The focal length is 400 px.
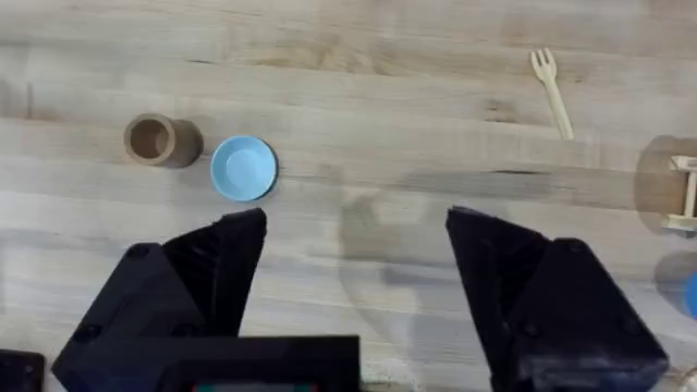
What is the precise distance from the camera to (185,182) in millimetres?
488

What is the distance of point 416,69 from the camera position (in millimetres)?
481

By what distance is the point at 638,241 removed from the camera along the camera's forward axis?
469 millimetres

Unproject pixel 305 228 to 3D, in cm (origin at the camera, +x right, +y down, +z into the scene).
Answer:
(-5.8, 4.6, 48.2)

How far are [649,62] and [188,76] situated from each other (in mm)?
554

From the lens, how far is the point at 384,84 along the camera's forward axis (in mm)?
482

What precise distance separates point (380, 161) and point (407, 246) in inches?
4.22

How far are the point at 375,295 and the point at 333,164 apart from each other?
0.165 metres

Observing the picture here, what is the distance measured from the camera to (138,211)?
489 mm

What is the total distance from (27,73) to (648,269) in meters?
0.792

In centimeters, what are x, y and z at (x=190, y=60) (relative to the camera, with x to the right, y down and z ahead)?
(-20.1, -16.0, 49.1)

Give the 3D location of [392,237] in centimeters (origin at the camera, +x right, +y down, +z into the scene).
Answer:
(4.7, 5.7, 47.9)

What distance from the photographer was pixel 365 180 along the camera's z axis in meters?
0.481

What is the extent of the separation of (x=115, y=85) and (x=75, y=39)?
0.256 feet

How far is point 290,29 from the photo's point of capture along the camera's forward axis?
1.598 feet

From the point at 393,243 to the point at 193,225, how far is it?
0.805 ft

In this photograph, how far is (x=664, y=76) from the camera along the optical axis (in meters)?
0.471

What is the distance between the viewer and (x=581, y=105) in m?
0.474
